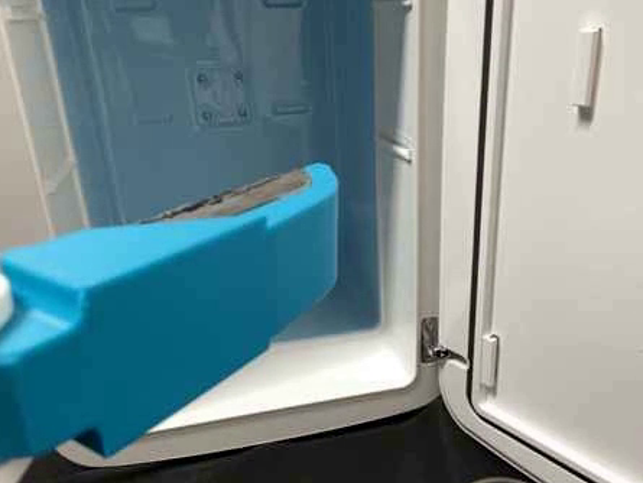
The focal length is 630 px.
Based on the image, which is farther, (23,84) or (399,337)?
(399,337)

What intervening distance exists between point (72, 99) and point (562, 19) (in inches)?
14.27

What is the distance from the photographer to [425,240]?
0.396 meters

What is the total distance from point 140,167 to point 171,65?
0.088m

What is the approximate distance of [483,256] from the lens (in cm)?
36.1

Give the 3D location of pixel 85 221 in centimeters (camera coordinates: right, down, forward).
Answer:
(-15.8, -1.3, 43.4)

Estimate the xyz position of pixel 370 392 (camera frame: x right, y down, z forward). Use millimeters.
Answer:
(34, 105, 430)

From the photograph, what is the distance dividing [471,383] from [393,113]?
18.0cm

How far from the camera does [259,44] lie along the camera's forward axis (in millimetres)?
537

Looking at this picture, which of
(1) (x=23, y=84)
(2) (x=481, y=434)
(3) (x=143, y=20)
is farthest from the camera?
(3) (x=143, y=20)

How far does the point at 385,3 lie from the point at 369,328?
24.4 centimetres

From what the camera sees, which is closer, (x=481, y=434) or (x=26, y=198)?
(x=26, y=198)

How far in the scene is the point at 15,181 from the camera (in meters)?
0.342

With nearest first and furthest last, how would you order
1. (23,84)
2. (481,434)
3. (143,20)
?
(23,84) < (481,434) < (143,20)

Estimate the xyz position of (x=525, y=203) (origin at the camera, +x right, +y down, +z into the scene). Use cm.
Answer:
(10.9, -2.1, 33.4)

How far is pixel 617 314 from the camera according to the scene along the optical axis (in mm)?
304

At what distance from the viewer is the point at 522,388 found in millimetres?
367

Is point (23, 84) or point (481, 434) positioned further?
point (481, 434)

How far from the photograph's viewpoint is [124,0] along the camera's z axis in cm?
50.5

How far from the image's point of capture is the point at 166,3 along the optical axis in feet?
1.682

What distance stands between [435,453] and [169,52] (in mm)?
371

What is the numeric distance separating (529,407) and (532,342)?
1.71 inches

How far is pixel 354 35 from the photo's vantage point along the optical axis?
48.1cm
